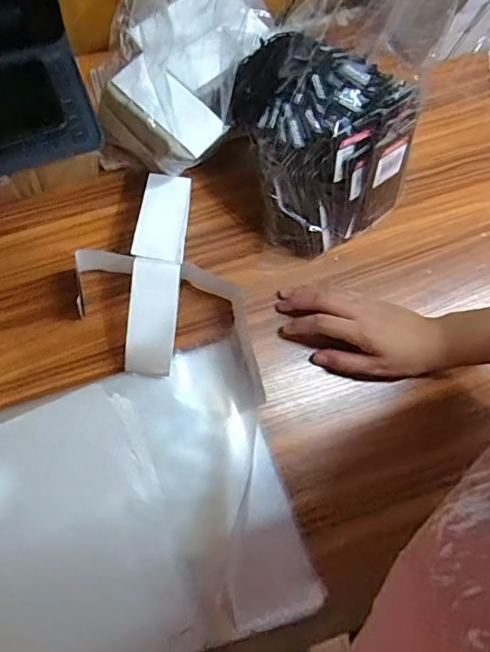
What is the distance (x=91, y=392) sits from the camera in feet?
1.459

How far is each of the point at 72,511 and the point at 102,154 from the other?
1.152 feet

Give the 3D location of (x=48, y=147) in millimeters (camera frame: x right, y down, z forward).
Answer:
(-170, -155, 403)

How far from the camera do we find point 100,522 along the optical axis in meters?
0.435

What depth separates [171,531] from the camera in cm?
45.1

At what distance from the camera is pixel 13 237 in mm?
491

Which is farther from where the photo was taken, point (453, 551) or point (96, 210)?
point (96, 210)

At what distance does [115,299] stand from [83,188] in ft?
0.437

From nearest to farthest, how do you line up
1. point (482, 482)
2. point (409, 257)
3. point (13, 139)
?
point (482, 482) < point (13, 139) < point (409, 257)

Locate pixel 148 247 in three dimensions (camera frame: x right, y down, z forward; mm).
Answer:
(-100, -82, 500)

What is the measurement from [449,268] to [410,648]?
1.334ft

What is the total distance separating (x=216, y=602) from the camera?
444 millimetres

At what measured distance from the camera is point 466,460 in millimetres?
538

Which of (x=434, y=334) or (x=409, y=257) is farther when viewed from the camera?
(x=409, y=257)

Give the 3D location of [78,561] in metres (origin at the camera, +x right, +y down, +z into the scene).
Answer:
(-0.141, 0.191, 0.423)

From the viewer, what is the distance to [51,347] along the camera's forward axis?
0.475 metres

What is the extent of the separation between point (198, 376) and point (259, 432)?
7.6 centimetres

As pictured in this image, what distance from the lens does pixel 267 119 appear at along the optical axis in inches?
17.80

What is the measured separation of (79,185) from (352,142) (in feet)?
0.920

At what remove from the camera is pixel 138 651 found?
16.27 inches

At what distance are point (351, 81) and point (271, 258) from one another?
0.183 m

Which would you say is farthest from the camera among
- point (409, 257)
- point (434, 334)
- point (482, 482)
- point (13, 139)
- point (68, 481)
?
point (409, 257)

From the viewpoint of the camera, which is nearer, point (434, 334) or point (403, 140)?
point (403, 140)
